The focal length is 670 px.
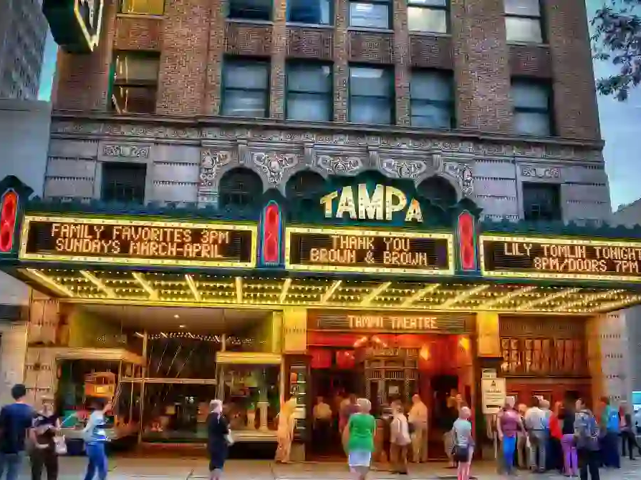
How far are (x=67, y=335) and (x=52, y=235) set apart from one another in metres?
5.58

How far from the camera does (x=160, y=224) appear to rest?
14736 millimetres

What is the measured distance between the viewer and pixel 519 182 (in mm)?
21044

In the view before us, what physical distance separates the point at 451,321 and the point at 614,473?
6.18m

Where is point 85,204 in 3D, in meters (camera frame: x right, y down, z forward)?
(-5.08, -0.77, 14.62)

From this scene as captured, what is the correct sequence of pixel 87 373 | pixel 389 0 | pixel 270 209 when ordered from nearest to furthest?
1. pixel 270 209
2. pixel 87 373
3. pixel 389 0

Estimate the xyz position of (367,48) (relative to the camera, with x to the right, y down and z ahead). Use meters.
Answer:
(1.54, -6.32, 21.95)

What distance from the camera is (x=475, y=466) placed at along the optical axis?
59.2 feet

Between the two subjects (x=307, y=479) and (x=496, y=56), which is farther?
(x=496, y=56)

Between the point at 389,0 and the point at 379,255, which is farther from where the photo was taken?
the point at 389,0

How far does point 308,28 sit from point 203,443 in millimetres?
14006

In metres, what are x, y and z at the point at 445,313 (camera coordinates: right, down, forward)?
(3.85, 2.28, 20.53)

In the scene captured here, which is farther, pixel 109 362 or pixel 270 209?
pixel 109 362

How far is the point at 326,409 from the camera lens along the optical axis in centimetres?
1932

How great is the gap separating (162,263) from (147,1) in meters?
11.5

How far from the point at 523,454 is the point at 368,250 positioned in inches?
313

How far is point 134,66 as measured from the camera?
21.4 metres

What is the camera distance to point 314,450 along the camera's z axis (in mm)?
19484

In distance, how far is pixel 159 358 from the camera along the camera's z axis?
21455mm

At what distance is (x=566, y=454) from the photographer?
16.1 metres

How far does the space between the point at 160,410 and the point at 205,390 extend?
157cm

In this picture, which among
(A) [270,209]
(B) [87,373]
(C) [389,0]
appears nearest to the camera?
(A) [270,209]

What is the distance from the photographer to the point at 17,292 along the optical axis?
18919 millimetres
